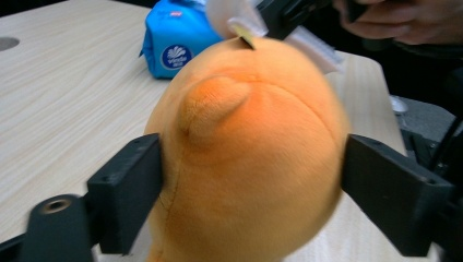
* **point (178, 11)-the plush at pixel (246, 152) closer to camera:** the plush at pixel (246, 152)
* **distance from camera to point (442, 53):** 213 mm
* **point (325, 186) depth:** 87 mm
